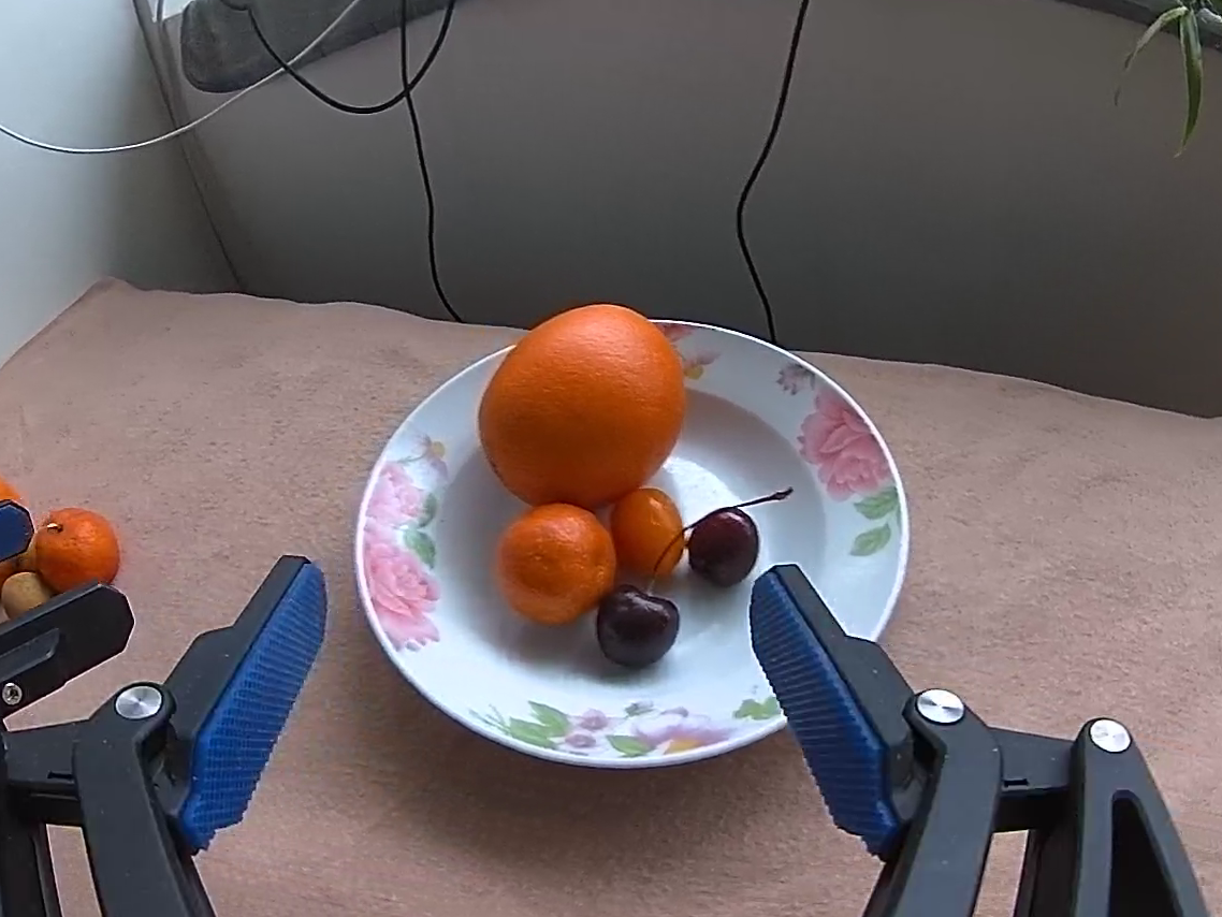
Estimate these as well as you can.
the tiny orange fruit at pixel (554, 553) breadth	3.6 cm
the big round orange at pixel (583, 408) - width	7.1 cm
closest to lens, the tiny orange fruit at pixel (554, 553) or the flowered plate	The tiny orange fruit
